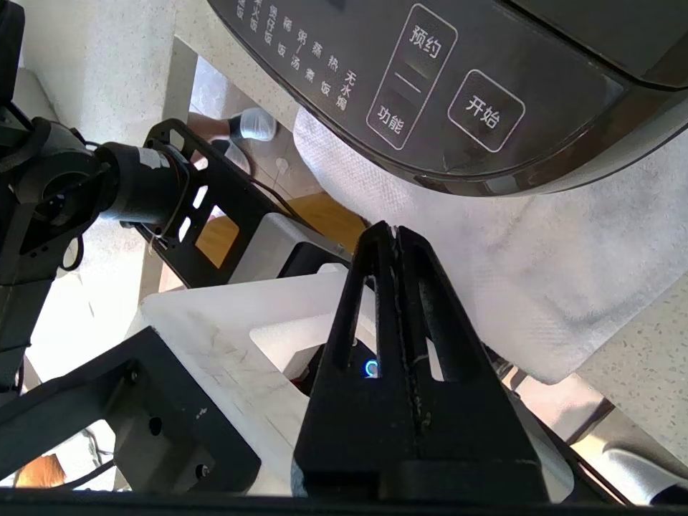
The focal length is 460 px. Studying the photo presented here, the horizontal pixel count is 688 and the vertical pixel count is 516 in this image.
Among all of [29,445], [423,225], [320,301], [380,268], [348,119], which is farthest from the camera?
[423,225]

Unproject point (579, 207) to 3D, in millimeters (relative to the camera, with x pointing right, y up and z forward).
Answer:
(165, 35, 321)

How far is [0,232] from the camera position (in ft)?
1.430

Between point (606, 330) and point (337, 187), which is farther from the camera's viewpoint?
point (337, 187)

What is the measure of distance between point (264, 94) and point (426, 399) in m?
0.455

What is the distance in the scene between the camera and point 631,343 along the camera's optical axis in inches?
13.19

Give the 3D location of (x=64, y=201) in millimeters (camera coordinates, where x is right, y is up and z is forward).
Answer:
(-274, 55, 456)

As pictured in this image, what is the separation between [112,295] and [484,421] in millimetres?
939

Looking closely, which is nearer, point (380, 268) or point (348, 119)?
point (380, 268)

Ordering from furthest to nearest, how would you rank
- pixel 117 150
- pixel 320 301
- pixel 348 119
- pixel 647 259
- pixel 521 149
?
pixel 117 150, pixel 320 301, pixel 647 259, pixel 348 119, pixel 521 149

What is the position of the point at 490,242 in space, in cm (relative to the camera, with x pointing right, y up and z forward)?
(12.2, 1.3, 38.4)

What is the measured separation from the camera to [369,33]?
0.544 ft

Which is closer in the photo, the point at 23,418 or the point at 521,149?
the point at 521,149

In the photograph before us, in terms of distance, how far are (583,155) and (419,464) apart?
0.112 metres

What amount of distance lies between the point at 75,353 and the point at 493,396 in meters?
1.250

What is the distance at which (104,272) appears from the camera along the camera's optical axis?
88.3cm

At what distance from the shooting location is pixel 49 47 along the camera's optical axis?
30.88 inches

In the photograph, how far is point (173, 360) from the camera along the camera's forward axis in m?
0.231

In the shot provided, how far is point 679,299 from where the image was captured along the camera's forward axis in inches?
12.09

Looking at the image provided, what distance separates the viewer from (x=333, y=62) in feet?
0.597

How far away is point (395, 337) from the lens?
0.309 feet

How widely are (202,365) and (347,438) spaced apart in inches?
7.20

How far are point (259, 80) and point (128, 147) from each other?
162mm
